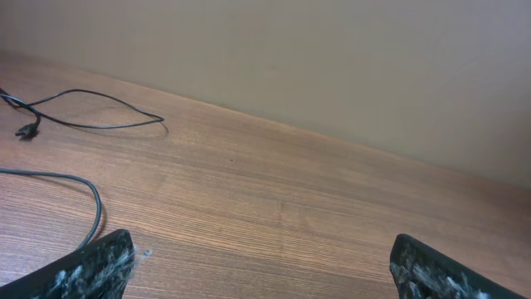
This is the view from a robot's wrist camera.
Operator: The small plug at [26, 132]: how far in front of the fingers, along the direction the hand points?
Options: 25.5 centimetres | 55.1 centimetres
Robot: 25.5 centimetres
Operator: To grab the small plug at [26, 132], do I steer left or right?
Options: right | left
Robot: left
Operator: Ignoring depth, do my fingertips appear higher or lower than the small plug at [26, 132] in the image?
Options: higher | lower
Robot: lower
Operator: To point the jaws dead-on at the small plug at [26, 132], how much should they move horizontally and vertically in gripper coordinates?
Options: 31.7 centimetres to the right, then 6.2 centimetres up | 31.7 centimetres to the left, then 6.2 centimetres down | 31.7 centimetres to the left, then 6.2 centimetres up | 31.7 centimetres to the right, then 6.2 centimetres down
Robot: 31.7 centimetres to the left, then 6.2 centimetres down
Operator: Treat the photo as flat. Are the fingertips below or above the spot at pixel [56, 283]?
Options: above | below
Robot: above
